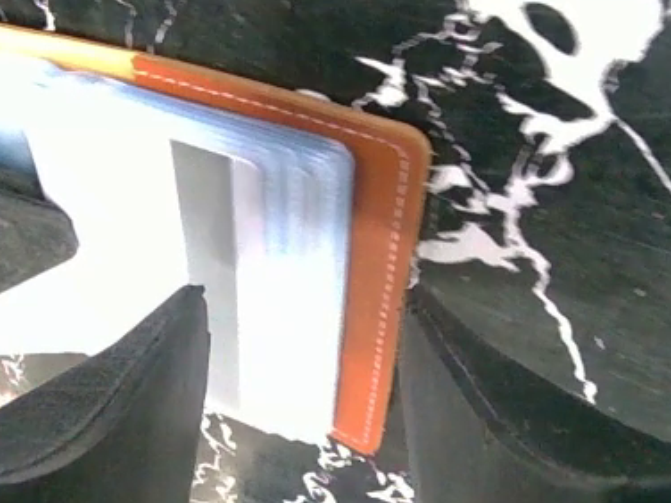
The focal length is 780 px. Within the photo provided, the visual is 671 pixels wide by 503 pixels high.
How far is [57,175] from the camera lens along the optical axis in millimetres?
162

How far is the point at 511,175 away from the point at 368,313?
0.149 ft

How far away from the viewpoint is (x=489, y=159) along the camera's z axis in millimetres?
131

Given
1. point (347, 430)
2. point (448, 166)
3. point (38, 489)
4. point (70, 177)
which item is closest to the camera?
point (38, 489)

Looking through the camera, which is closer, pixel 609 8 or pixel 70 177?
pixel 609 8

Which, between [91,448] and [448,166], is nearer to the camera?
[91,448]

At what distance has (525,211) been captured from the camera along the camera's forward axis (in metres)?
0.14

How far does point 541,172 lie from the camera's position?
12.9 centimetres

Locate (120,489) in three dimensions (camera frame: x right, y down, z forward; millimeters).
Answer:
(-23, 26, 84)

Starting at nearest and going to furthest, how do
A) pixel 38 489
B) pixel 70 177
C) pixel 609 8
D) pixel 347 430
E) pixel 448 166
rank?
pixel 38 489, pixel 609 8, pixel 448 166, pixel 70 177, pixel 347 430

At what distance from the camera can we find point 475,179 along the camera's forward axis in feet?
0.44

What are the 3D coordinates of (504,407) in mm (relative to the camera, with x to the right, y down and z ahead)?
(19, 17, 89)

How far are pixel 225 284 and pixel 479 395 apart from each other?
0.08m

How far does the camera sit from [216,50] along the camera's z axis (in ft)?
0.44

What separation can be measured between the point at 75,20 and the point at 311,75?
48 millimetres

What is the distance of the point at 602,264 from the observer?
13.9 cm

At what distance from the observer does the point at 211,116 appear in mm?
138

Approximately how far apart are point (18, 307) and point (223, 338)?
0.06 metres

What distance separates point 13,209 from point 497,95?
10.2cm

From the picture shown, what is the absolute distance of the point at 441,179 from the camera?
0.14 meters

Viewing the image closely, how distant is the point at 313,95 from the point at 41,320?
0.11 meters

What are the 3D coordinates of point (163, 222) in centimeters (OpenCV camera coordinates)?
(-3.6, -0.6, 15.9)

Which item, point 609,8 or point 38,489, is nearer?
point 38,489
